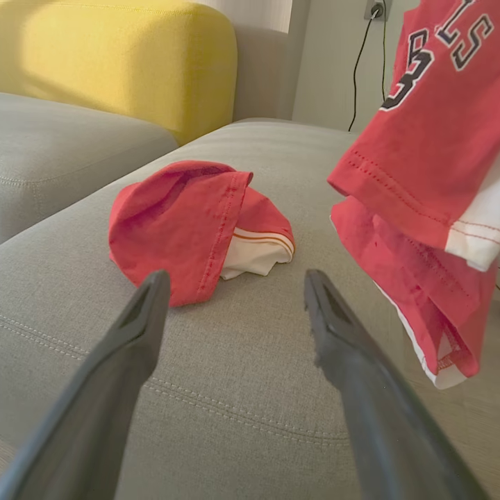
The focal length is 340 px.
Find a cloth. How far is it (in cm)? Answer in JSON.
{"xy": [196, 228], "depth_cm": 34.4}
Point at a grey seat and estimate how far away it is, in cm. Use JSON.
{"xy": [239, 428], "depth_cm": 29.2}
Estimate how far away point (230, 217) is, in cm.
34.3
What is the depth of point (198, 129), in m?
1.089
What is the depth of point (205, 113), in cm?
108.7
